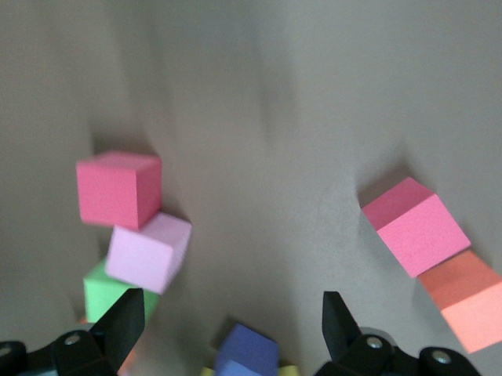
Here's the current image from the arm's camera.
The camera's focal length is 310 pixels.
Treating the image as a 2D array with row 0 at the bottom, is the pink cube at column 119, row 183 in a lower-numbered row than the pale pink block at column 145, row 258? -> No.
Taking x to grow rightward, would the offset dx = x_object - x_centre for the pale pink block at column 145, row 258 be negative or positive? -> Negative.
